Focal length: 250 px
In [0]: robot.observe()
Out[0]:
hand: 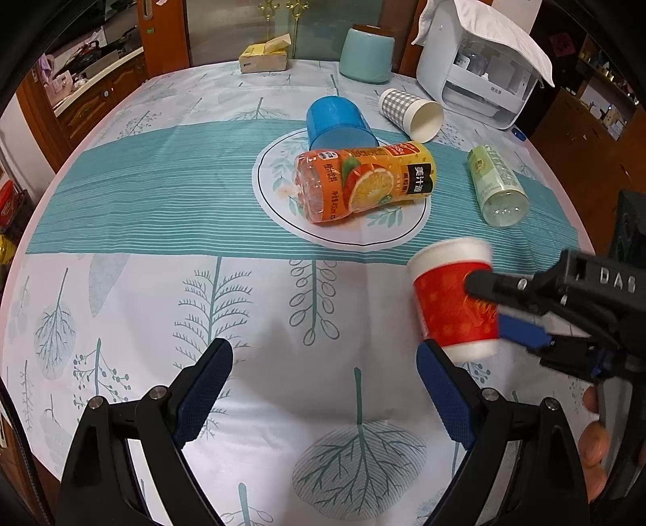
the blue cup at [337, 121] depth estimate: 206 mm
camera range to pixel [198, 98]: 323 mm
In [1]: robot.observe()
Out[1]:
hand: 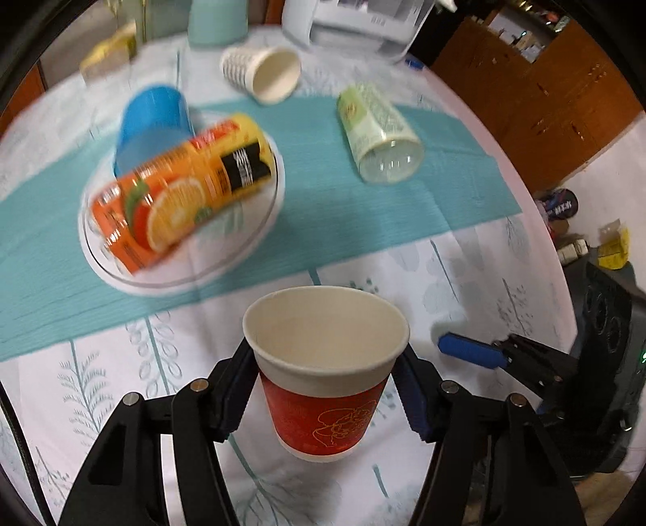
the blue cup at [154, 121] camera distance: 122 mm
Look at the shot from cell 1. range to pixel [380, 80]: 329 mm
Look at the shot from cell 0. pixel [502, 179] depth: 211 mm
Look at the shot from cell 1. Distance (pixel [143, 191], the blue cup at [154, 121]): 68 mm
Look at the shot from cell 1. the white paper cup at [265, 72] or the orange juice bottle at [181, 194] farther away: the white paper cup
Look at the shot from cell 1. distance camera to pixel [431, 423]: 61 mm
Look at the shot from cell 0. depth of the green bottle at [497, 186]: 213 mm
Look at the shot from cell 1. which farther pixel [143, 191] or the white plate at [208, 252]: the white plate at [208, 252]
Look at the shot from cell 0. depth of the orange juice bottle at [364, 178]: 181 mm
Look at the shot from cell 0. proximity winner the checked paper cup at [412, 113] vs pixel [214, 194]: pixel [214, 194]
